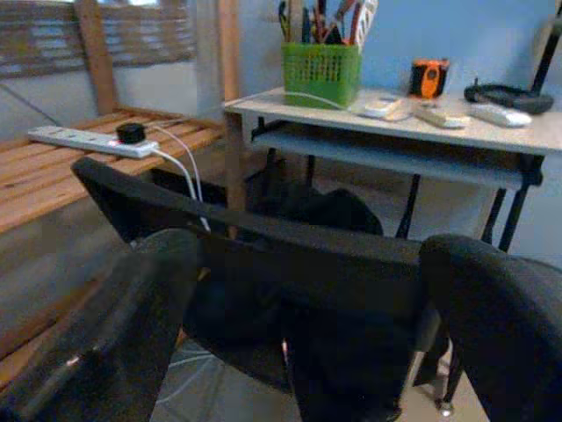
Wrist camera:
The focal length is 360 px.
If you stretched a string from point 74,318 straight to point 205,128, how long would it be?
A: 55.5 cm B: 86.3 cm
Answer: B
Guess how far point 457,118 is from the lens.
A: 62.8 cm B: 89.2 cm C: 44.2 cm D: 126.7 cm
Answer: A
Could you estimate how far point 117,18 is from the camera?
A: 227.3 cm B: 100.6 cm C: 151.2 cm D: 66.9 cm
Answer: B
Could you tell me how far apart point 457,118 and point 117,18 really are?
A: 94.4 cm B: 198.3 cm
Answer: A
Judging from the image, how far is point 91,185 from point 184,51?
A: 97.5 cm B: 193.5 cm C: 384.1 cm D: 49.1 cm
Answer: A
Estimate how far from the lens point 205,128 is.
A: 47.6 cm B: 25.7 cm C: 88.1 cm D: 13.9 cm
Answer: C
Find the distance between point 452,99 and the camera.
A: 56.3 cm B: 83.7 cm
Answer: B
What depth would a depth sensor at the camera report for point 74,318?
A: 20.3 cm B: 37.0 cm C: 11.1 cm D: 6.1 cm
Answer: D
